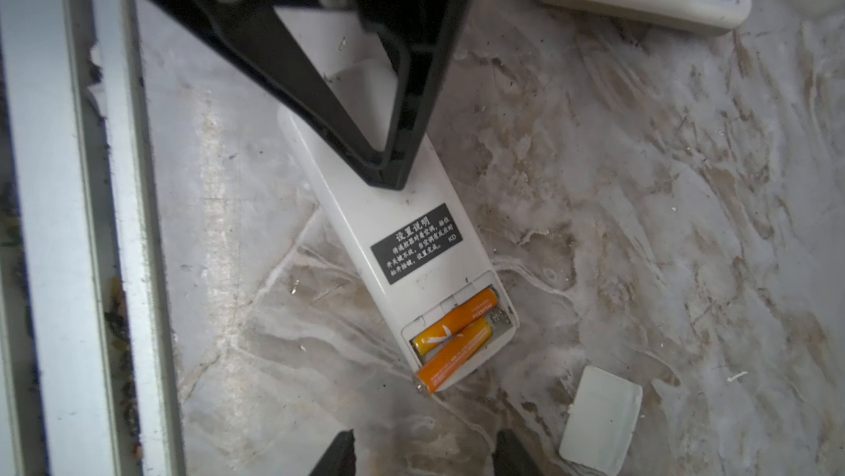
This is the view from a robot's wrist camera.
Operator: Operator here: in the gripper camera, should I jog up or down to aim at the white remote control? Reply in plain English.
Robot: Pointing the TCP at the white remote control means moving it in the image up.
Operator: How far do the fingertips need to slide left or right to match up with the loose white battery cover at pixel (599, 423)? A rough figure will do. Reply in plain English.
Robot: Lining my fingers up with the loose white battery cover takes a sideways move of 10 centimetres to the right.
Operator: Find the offset of the metal rail from the fingertip point, expressed in the gripper frame. A rough figure will do. Reply in plain English.
Robot: I can touch the metal rail with my fingertips by moving 13 centimetres to the left, 3 centimetres up and 5 centimetres forward.
Operator: What's the depth to the white remote control? A rough figure will do. Reply in plain English.
Robot: The depth of the white remote control is 13 centimetres.
Operator: Is the target, the white remote control, left or right of where the fingers are? Reply in plain English.
Robot: To center on the white remote control, the arm must translate left.
Operator: After a 2.8 centimetres push forward along its pointing axis, is the end effector still shy of the loose white battery cover?
Robot: Yes
